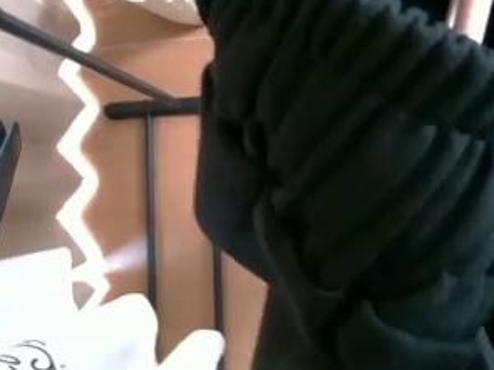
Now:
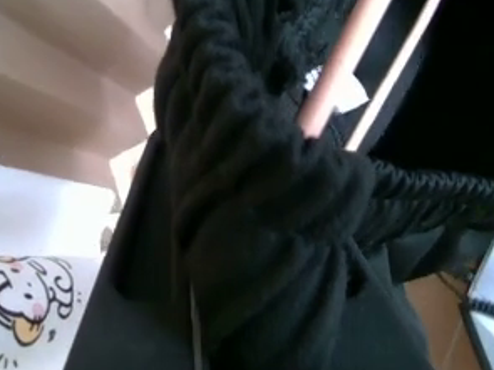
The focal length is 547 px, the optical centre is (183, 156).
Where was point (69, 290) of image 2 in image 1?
[50, 368]
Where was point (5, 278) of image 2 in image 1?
out of view
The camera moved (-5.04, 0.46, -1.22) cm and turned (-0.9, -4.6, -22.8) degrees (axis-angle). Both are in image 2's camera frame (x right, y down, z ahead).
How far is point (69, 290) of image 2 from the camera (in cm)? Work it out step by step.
In image 1: (50, 368)
Lens distortion: small
Corrected for the turn = (50, 368) rotated by (0.9, 4.6, 22.8) degrees = (27, 296)
Disparity in x = 27 − 69 = -42 px
Pixels from centre = 27 − 183 = -156 px
Depth = (focal length × move right − pixels from centre × move ahead) / disparity = (547 × (-5.04) − (-156) × (-1.22)) / (-42) = (-2756.88 − 190.32) / (-42) = -2947.2 / (-42) = 70.2 cm
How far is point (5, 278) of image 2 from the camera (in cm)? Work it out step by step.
In image 1: out of view, so can't triangulate
Depth by eye ≈ 59.8 cm
